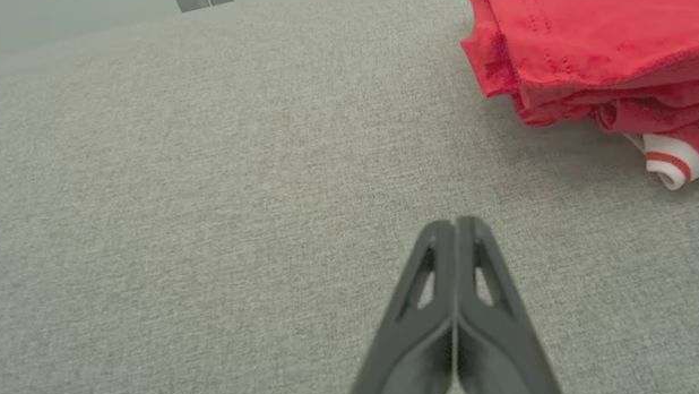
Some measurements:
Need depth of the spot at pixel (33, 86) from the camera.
Roughly 419 millimetres.

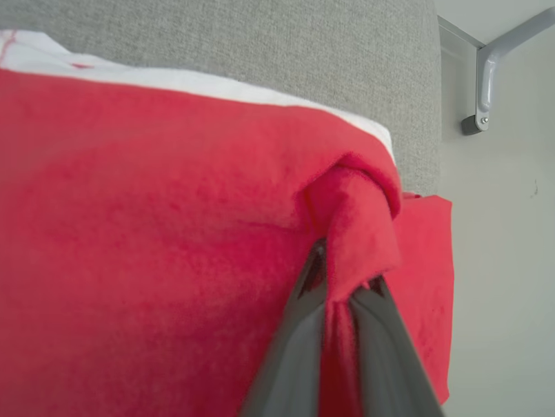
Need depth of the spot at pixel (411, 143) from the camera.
Roughly 234 millimetres.

